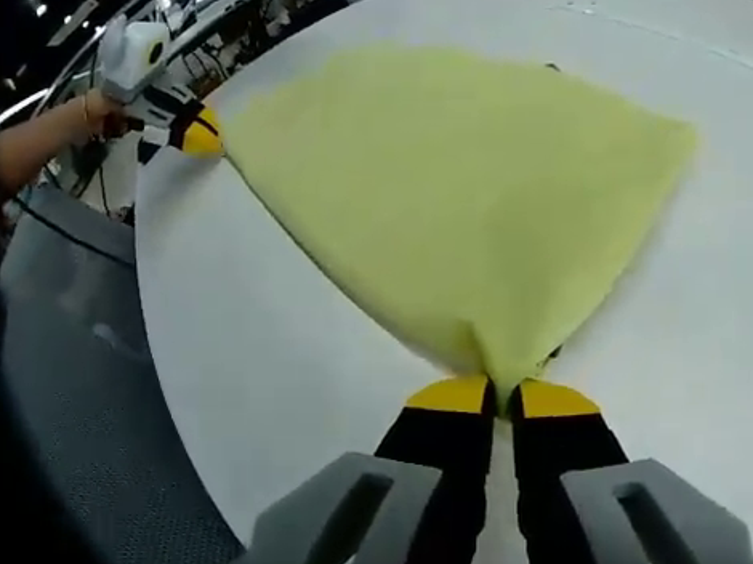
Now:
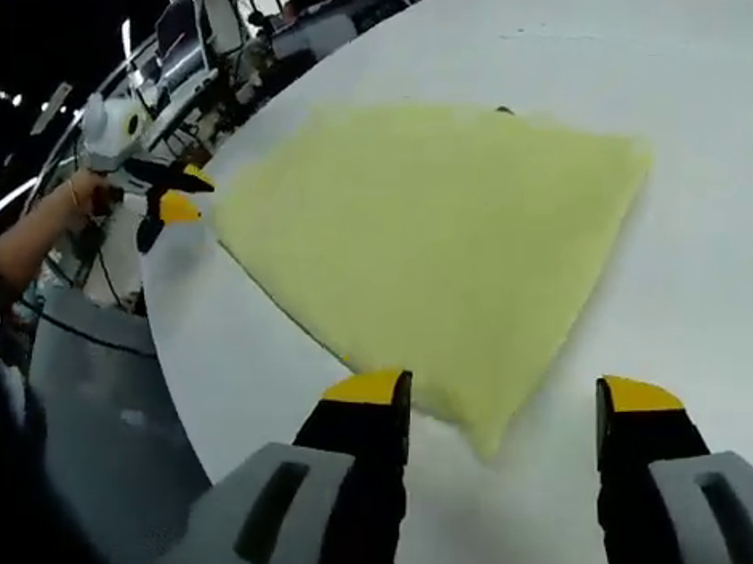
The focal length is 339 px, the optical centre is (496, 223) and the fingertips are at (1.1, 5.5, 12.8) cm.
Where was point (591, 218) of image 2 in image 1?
[638, 187]
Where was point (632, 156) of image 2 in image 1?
[681, 139]
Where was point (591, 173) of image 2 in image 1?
[639, 145]
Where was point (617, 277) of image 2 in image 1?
[656, 253]
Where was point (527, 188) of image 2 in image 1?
[574, 144]
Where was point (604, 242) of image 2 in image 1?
[648, 214]
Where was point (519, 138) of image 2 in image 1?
[569, 97]
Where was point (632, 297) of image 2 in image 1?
[669, 274]
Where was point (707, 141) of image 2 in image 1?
[748, 143]
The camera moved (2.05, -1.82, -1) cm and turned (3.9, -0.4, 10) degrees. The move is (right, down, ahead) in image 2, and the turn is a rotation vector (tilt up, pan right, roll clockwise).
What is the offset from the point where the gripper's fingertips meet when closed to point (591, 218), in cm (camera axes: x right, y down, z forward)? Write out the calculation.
Same point in image 1: (638, 187)
Lens distortion: too large to triangulate
Depth by eye ≈ 17.9 cm
Right of the camera ≈ 5.2 cm
Down from the camera ≈ -0.3 cm
Offset = (right, down, depth) − fingertips = (5.2, -0.3, 17.9) − (1.1, 5.5, 12.8) = (4.1, -5.8, 5.1) cm
Between the fingers? no
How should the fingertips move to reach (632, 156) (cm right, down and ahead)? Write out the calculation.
Same point in image 1: (681, 139)
Lens distortion: too large to triangulate
Depth by eye ≈ 21.1 cm
Right of the camera ≈ 9.1 cm
Down from the camera ≈ -4.5 cm
Offset = (right, down, depth) − fingertips = (9.1, -4.5, 21.1) − (1.1, 5.5, 12.8) = (8.0, -10.0, 8.3) cm
Between the fingers? no
